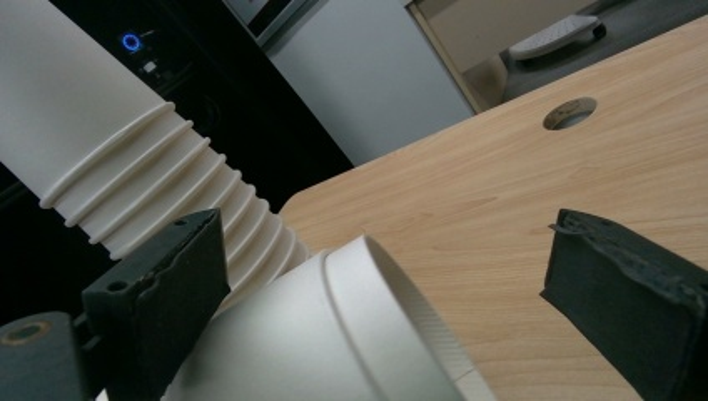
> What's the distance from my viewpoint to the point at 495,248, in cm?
29 cm
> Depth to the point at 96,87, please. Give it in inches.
7 in
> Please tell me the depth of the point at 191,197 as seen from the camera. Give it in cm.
20 cm
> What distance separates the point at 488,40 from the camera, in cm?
141 cm
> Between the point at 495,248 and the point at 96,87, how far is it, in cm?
29 cm
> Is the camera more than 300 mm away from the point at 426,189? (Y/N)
Y
